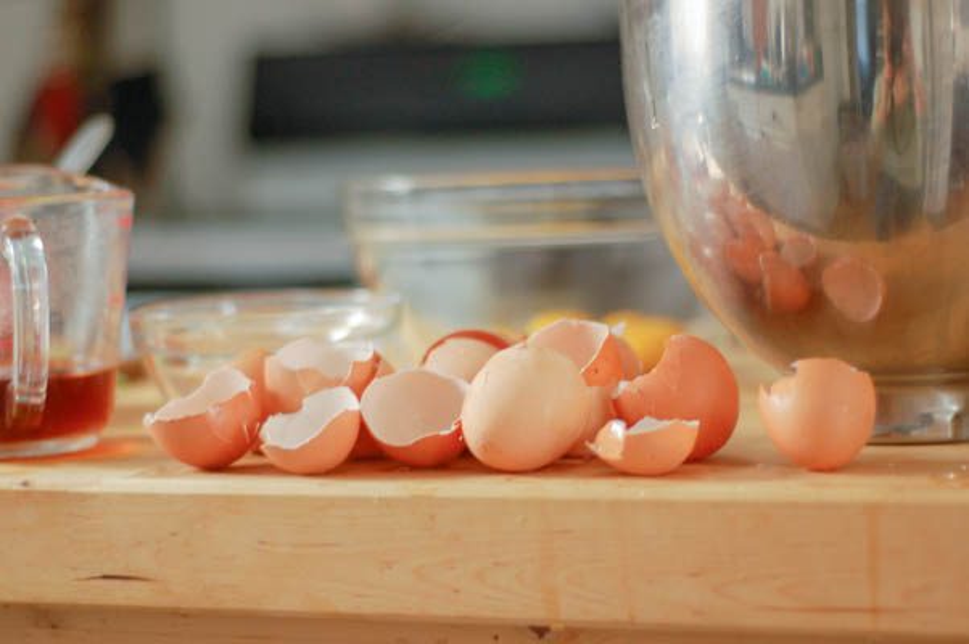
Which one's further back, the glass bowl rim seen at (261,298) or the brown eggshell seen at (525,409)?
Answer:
Out of the glass bowl rim seen at (261,298) and the brown eggshell seen at (525,409), the one further from the camera is the glass bowl rim.
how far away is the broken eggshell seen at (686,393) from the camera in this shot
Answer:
From the lens, the broken eggshell seen at (686,393) is about 31.3 inches away.
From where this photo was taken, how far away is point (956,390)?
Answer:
Looking through the camera, point (956,390) is about 33.0 inches away.
